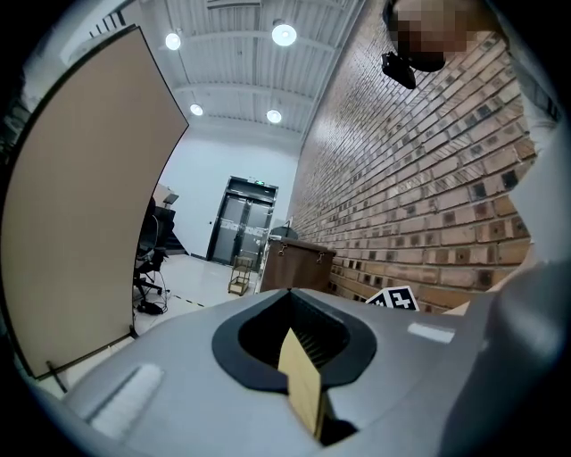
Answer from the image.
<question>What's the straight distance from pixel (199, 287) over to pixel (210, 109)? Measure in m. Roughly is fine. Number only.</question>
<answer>6.5</answer>
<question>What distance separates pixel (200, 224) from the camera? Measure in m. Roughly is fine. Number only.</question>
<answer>4.2</answer>
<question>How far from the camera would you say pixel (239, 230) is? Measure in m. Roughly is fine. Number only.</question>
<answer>4.4</answer>
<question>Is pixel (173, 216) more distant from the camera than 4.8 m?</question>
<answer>No</answer>
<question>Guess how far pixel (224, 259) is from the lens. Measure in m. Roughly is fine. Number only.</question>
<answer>4.3</answer>
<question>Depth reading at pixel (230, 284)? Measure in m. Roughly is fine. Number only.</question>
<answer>2.3</answer>
